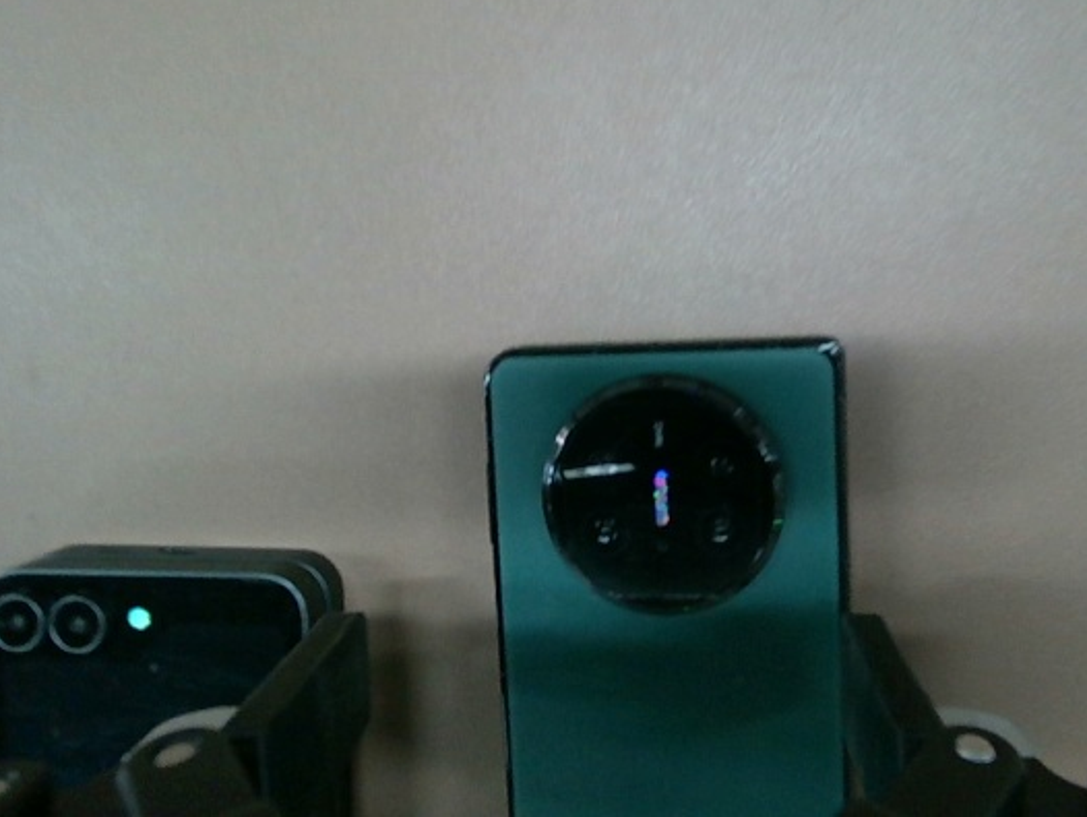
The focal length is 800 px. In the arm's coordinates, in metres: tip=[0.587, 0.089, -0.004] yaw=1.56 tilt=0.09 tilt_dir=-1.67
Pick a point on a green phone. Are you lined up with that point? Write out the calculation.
Green phone: pixel (670, 652)
Spot straight below the gripper: (605, 632)
Error right in the picture ≈ 0.015 m
Error up in the picture ≈ 0.003 m
Picture right, in the arm's axes = (cos(yaw), sin(yaw)) = (cos(1.56), sin(1.56)) = (0.011, 1.000)
Picture up, in the arm's axes = (-sin(yaw), cos(yaw)) = (-1.000, 0.011)
Move = error right × picture right + error up × picture up = 0.015 × (0.011, 1.000) + 0.003 × (-1.000, 0.011) = (-0.003, 0.015) m
New position = tip + move = (0.587, 0.089) + (-0.003, 0.015) = (0.584, 0.104) m
Distance to move = √((-0.003)² + 0.015²) = 0.015 m
Lined up (within 0.02 m)? 0.015 < 0.02, so yes
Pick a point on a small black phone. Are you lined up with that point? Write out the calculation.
Small black phone: pixel (164, 636)
Spot straight below the gripper: (605, 632)
Error right in the picture ≈ -0.087 m
Error up in the picture ≈ 0.003 m
Picture right, in the arm's axes = (cos(yaw), sin(yaw)) = (cos(1.56), sin(1.56)) = (0.011, 1.000)
Picture up, in the arm's axes = (-sin(yaw), cos(yaw)) = (-1.000, 0.011)
Move = error right × picture right + error up × picture up = -0.087 × (0.011, 1.000) + 0.003 × (-1.000, 0.011) = (-0.004, -0.087) m
New position = tip + move = (0.587, 0.089) + (-0.004, -0.087) = (0.583, 0.002) m
Distance to move = √((-0.004)² + (-0.087)²) = 0.087 m
Lined up (within 0.02 m)? 0.087 ≥ 0.02, so no
